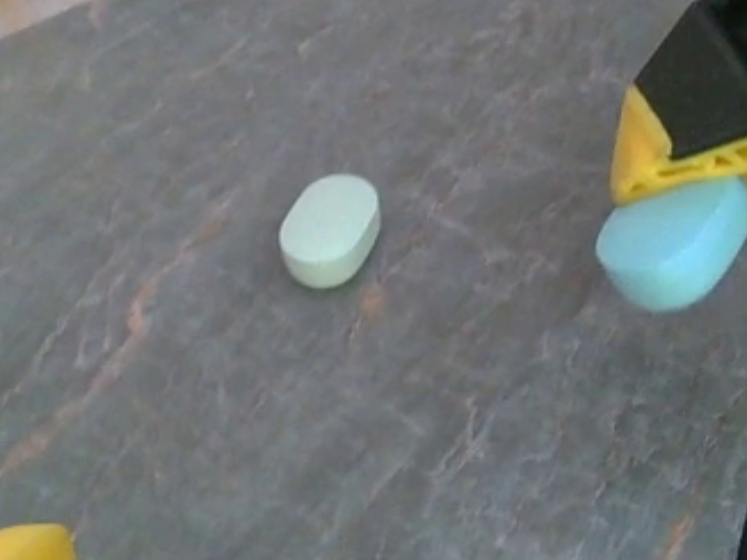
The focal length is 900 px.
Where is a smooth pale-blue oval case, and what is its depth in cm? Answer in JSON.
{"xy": [663, 248], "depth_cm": 29.2}
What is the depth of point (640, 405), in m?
0.381
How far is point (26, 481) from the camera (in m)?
0.376
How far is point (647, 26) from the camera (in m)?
0.563
